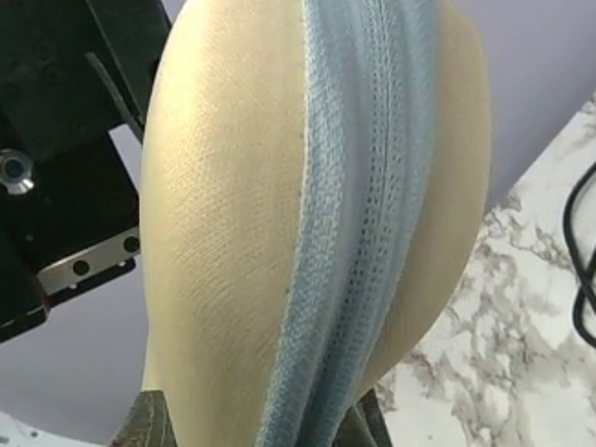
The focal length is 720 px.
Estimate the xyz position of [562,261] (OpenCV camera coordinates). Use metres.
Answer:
(0.218, 0.032, 0.600)

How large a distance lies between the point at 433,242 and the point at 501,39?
67.7 cm

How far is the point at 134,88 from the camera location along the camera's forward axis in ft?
0.745

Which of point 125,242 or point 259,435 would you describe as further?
point 125,242

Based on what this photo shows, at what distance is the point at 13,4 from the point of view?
0.758ft

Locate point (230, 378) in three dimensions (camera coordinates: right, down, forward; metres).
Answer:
(-0.008, 0.018, 0.082)

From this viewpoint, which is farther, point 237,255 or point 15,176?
point 15,176

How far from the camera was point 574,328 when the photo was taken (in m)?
0.542

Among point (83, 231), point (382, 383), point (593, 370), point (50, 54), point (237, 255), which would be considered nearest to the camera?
point (237, 255)

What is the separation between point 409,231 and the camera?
0.262 ft

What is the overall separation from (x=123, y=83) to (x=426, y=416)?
48.7 cm

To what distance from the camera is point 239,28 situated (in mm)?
90

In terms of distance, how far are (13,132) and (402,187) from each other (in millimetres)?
203

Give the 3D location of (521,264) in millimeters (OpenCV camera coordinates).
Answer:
(199, 38, 644)

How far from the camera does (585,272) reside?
0.556 meters

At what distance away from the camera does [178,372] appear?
8.5 cm

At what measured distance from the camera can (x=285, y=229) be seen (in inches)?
3.02

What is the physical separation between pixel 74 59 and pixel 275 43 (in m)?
0.170

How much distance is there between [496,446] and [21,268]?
415 millimetres

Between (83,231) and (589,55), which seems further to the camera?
(589,55)

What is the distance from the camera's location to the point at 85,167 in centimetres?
25.9

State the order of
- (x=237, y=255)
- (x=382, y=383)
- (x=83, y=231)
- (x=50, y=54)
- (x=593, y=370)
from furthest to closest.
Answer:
(x=382, y=383) > (x=593, y=370) > (x=83, y=231) > (x=50, y=54) > (x=237, y=255)
